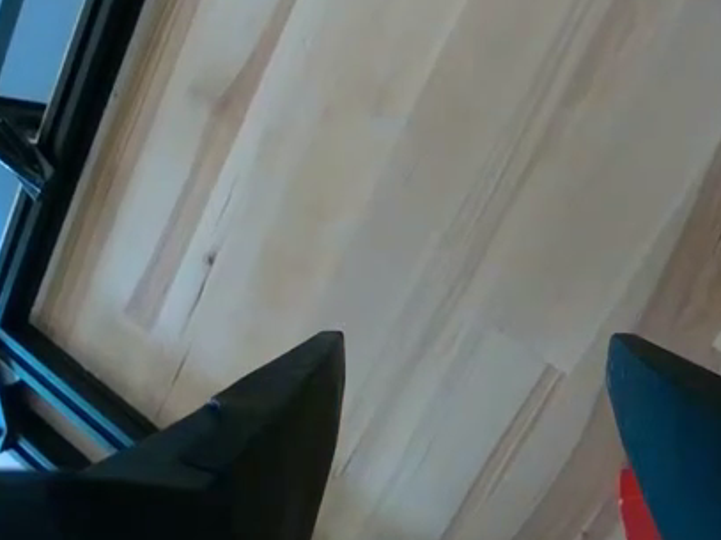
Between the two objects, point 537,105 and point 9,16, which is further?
point 9,16

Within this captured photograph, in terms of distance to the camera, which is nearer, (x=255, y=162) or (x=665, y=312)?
(x=665, y=312)

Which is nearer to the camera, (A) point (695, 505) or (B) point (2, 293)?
(A) point (695, 505)

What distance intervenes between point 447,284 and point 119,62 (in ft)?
0.777

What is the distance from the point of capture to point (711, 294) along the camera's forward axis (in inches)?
8.87

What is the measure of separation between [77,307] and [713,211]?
37.1 centimetres

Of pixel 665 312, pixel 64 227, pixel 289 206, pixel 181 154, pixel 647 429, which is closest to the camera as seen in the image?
pixel 647 429

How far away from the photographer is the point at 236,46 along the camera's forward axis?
1.028ft

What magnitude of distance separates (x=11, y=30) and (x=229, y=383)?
1.806 meters

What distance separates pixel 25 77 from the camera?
171.9cm

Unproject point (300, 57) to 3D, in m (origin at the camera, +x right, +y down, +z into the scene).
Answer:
(-0.030, -0.109, 0.298)

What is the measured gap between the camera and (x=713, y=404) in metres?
0.070

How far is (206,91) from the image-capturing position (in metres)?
0.326

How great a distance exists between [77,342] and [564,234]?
317 mm

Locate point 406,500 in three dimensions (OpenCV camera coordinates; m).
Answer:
(0.025, 0.121, 0.302)

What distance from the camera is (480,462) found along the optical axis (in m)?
0.281

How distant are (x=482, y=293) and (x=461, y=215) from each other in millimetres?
39

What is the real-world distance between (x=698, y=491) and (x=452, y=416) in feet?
0.712

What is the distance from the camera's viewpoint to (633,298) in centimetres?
24.0

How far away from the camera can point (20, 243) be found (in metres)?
0.395

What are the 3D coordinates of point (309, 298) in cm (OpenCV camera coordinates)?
(-2.6, 1.5, 31.3)

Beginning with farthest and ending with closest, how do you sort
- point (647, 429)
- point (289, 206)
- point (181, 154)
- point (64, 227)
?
point (64, 227), point (181, 154), point (289, 206), point (647, 429)

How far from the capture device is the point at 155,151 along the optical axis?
347mm
